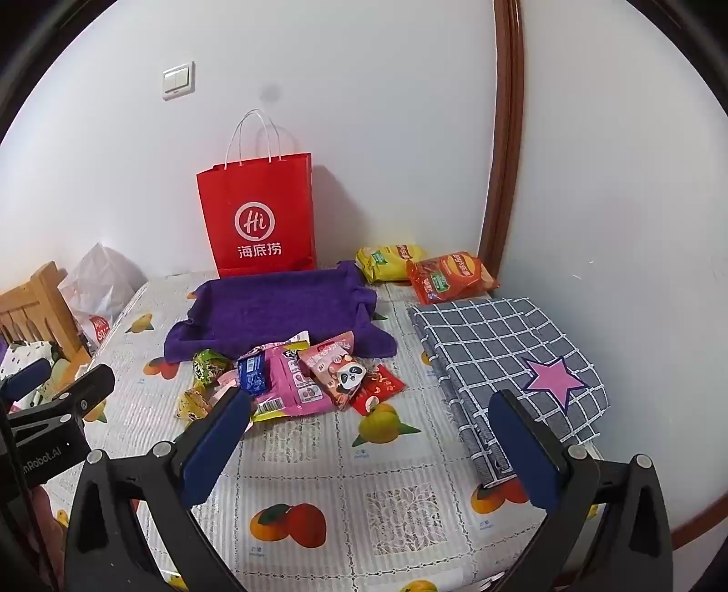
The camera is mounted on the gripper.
### From where this photo was taken, how far away is the spot at pixel column 238, row 446 in metres?
0.293 m

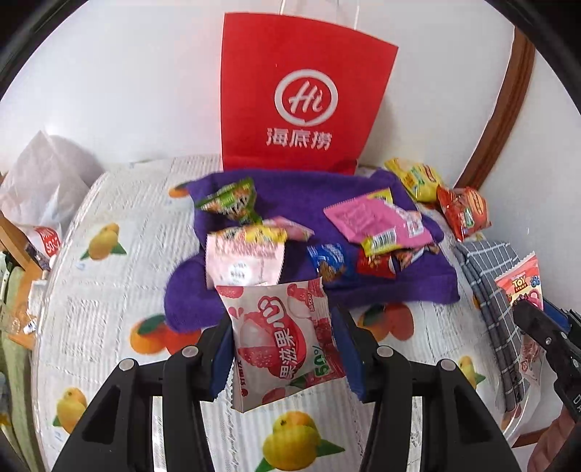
### From where this photo was taken, how far away is the spot at pixel column 216, row 72 in metres?
0.276 m

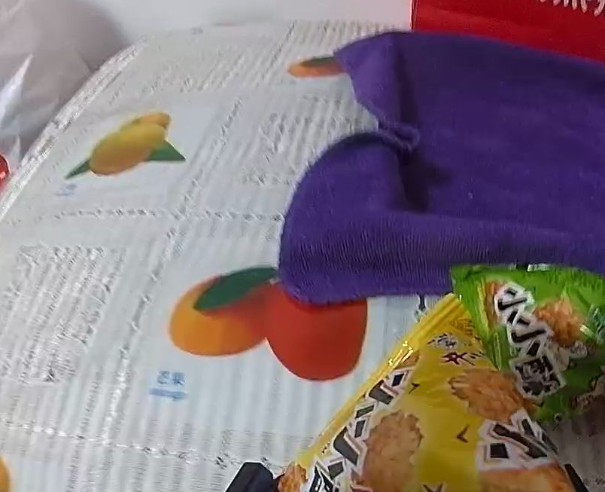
### From where this photo was taken, how far away is the spot at pixel column 372, row 343 in metres?
0.175 m

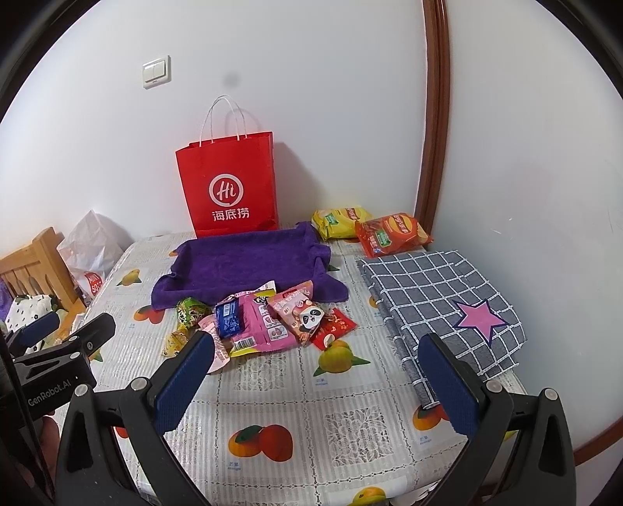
### From where this photo was taken, how far away is the spot at pixel column 393, row 230 in metres?
0.569 m

